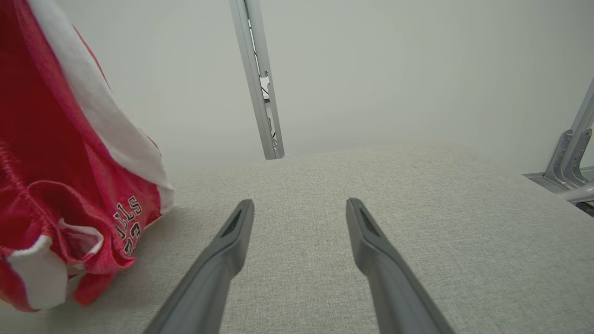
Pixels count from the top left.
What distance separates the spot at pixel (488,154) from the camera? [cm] 76.9 centimetres.
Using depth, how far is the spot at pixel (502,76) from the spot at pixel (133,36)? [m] 1.028 metres.
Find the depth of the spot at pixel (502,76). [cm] 63.9 centimetres.
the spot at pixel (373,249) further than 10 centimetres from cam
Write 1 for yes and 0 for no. 0
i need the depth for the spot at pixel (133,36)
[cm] 57.6 centimetres.
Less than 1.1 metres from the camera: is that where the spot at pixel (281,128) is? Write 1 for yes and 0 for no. 1
